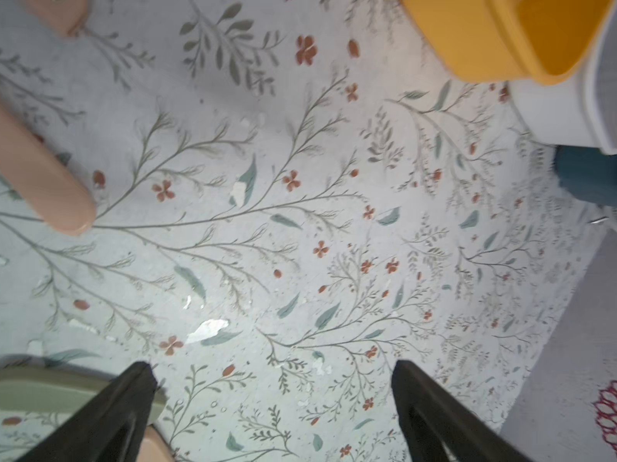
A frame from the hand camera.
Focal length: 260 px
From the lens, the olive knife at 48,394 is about 0.137 meters away.
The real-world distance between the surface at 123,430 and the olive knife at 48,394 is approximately 0.121 meters.
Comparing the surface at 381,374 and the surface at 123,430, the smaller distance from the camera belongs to the surface at 123,430.
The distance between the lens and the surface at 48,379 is 0.132 meters.
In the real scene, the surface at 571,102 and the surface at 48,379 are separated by 0.441 meters, point to point.
